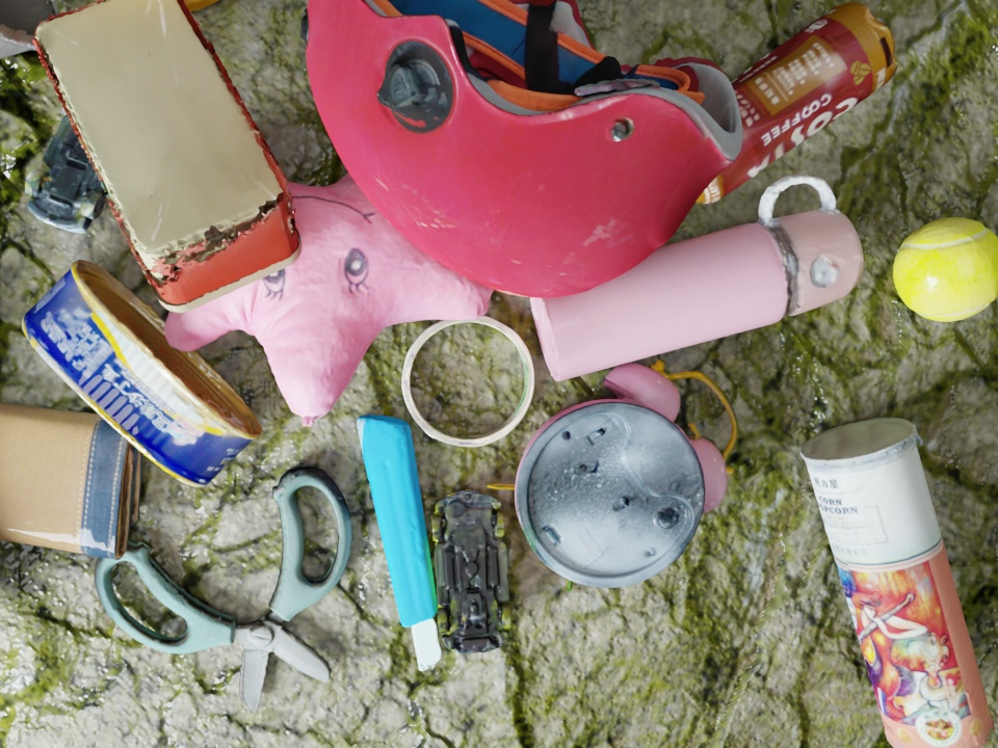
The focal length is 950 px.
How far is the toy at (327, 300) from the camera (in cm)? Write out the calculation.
Opposite edges: (348, 176), (186, 350)
True size across the line of sight ~ 14.1 cm
Size in the image = sqrt((348 - 186)**2 + (350 - 176)**2) = 238 px
Distance = focal length * true size / size in the image = 950 * 14.1 / 238 = 56.3 cm
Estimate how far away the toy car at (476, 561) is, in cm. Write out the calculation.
Opposite edges: (467, 490), (474, 653)
True size across the line of sight ~ 10.7 cm
Size in the image = sqrt((474 - 467)**2 + (653 - 490)**2) = 163 px
Distance = focal length * true size / size in the image = 950 * 10.7 / 163 = 62.4 cm
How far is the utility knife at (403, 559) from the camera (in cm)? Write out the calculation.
Opposite edges: (381, 415), (429, 669)
True size across the line of sight ~ 16.9 cm
Size in the image = sqrt((429 - 381)**2 + (669 - 415)**2) = 258 px
Distance = focal length * true size / size in the image = 950 * 16.9 / 258 = 62.2 cm
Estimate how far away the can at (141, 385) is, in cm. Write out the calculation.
Opposite edges: (49, 290), (229, 461)
True size across the line of sight ~ 14.9 cm
Size in the image = sqrt((229 - 49)**2 + (461 - 290)**2) = 248 px
Distance = focal length * true size / size in the image = 950 * 14.9 / 248 = 57.1 cm
